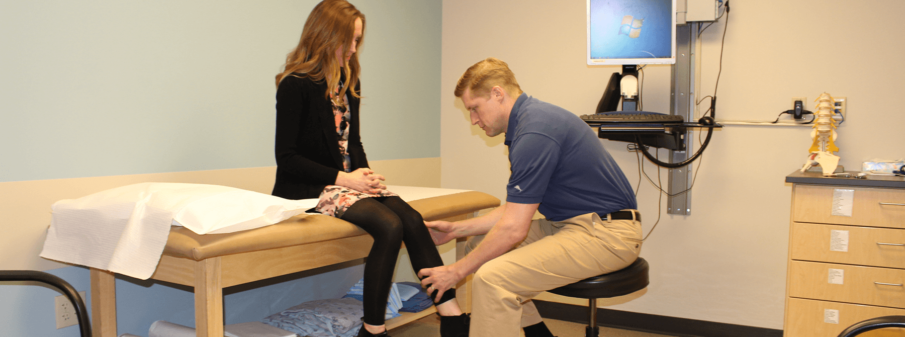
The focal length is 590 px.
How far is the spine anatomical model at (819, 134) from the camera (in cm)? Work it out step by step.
Edge pixels: (821, 93), (805, 171)
Physical size ≈ 32.9 cm
Size in the image = √((821 − 805)² + (171 − 93)²) = 80 px
Distance = focal length × physical size / size in the image = 590 × 32.9 / 80 = 242.6 cm
